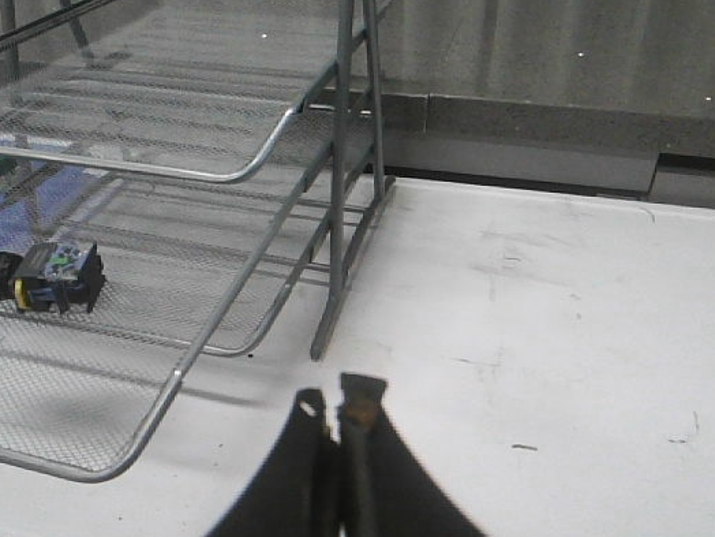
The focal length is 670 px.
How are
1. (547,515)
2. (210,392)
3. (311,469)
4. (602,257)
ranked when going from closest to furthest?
(311,469) → (547,515) → (210,392) → (602,257)

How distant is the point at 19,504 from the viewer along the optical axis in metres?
0.388

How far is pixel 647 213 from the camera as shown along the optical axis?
0.667m

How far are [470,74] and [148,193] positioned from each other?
1.172 ft

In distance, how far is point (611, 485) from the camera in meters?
0.408

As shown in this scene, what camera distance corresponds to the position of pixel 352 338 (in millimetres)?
512

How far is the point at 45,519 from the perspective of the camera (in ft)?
1.248

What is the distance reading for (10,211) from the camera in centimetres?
57.7

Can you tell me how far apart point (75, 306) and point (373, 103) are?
302 mm

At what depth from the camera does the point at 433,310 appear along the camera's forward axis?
0.541 meters

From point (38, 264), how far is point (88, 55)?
0.262 meters

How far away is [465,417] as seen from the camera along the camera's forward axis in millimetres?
450

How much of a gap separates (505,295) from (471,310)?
0.036 m

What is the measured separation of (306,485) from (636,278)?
0.553 meters

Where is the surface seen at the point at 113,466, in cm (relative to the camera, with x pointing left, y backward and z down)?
(10.9, -30.0, 8.8)

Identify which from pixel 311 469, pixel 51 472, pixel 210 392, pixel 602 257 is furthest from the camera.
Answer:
pixel 602 257

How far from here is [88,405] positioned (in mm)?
453

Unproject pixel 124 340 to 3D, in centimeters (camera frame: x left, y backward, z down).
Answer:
(17.7, -50.6, 5.5)

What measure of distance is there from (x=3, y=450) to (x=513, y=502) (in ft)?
0.897

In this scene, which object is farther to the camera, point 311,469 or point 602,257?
point 602,257

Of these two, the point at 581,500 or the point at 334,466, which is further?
the point at 581,500

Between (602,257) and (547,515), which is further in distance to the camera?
(602,257)

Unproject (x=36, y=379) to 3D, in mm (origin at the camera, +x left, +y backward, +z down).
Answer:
(228, -472, 78)
